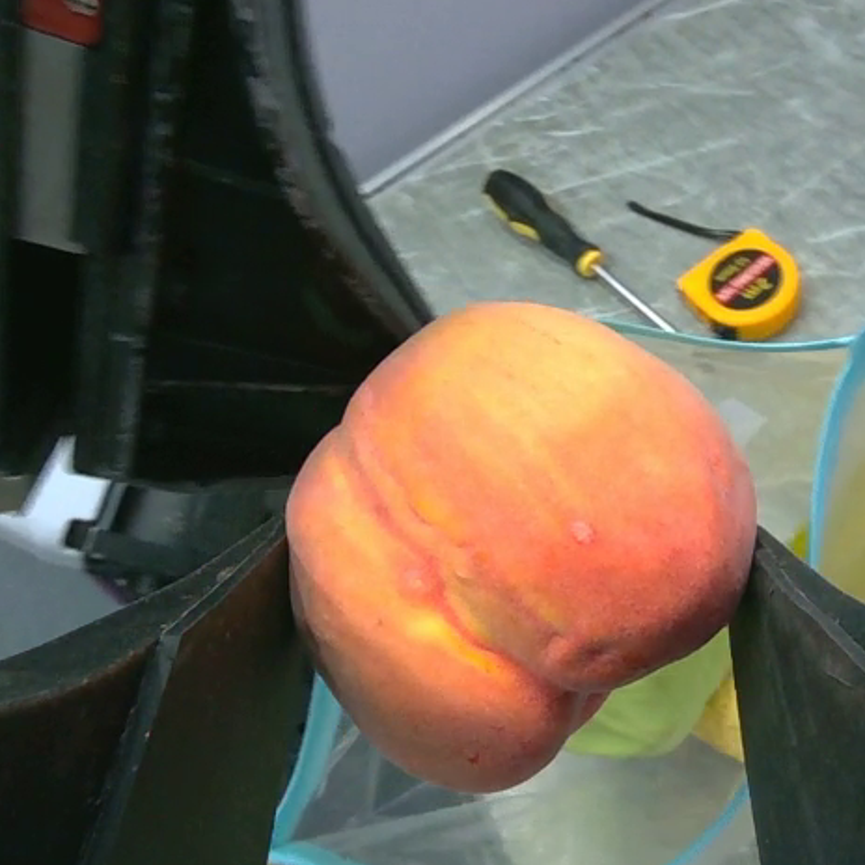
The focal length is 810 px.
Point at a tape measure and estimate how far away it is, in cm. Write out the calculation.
Location: (741, 288)
Edge pixels: (680, 293), (744, 230)
Size in pixels = sqrt((744 - 680)**2 + (293 - 230)**2) = 90 px
Physical size ~ 5.3 cm
Depth = focal length * physical size / size in pixels = 810 * 5.3 / 90 = 47.7 cm
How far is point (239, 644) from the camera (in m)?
0.104
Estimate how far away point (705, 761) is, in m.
0.371
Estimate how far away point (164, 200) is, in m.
0.119
